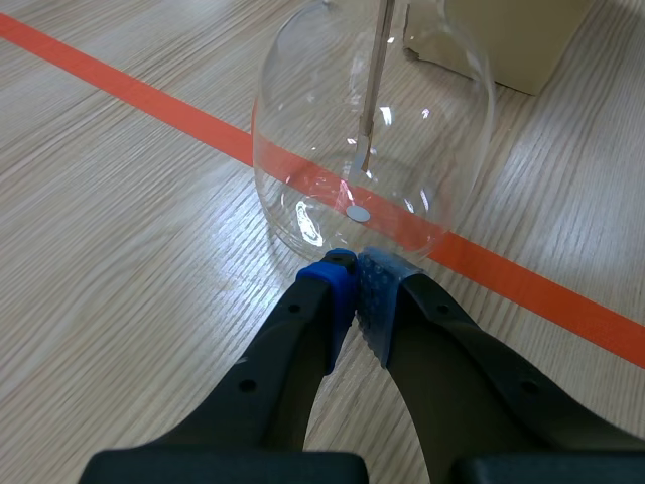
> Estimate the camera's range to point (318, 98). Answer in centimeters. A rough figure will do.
25 centimetres.
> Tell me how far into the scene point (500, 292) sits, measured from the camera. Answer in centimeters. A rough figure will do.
18 centimetres.
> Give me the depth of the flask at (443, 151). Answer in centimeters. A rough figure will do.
22 centimetres.
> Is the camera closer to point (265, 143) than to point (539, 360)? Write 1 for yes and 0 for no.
0
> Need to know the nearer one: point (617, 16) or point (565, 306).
Point (565, 306).
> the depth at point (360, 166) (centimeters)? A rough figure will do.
21 centimetres.
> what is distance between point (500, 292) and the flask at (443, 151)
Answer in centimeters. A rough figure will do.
9 centimetres.
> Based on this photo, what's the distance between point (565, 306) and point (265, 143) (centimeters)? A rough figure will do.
17 centimetres.
